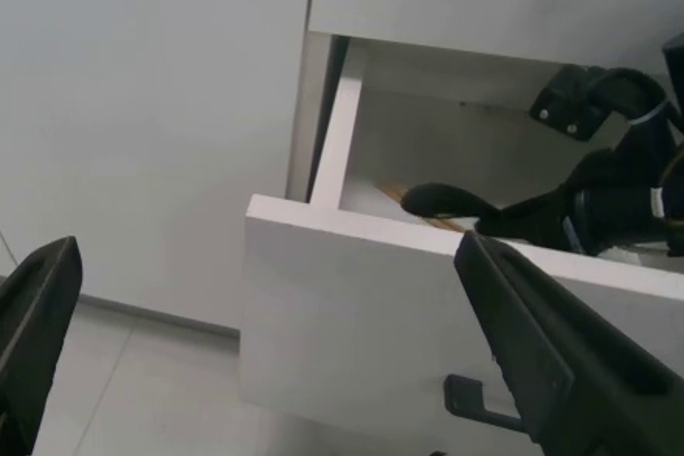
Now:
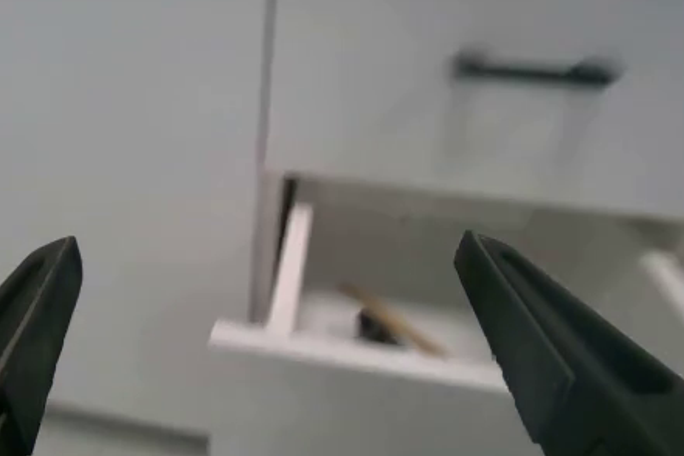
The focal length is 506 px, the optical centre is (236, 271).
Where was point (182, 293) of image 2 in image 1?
[212, 181]
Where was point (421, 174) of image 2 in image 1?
[498, 38]
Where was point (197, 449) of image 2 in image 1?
[229, 343]
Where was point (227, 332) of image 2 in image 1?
[265, 205]
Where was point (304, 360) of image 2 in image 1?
[354, 237]
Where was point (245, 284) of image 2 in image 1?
[282, 171]
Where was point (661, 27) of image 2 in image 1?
out of view
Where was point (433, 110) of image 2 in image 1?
out of view
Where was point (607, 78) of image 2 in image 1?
out of view
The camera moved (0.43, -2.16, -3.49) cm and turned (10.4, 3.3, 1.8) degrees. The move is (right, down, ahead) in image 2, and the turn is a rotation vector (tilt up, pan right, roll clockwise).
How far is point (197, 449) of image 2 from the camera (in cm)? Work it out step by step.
Same point in image 1: (229, 343)
Lens distortion: small
Corrected for the turn = (229, 343) rotated by (-10.4, -3.3, -1.8) degrees = (203, 441)
Parallax in y = 441 - 449 = -8 px, too small to triangulate
Depth: about 79.9 cm
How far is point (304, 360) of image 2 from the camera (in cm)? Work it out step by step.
Same point in image 1: (354, 237)
Lens distortion: small
Corrected for the turn = (354, 237) rotated by (-10.4, -3.3, -1.8) degrees = (324, 326)
Parallax in y = 326 - 360 = -34 px
Pixels from centre = 326 - 271 = 55 px
Depth = (focal length * move down - pixels from centre * move ahead) / parallax = (506 * (-2.16) - 55 * (-3.49)) / (-34) = (-1092.96 - (-191.95)) / (-34) = -901.01 / (-34) = 26.5 cm
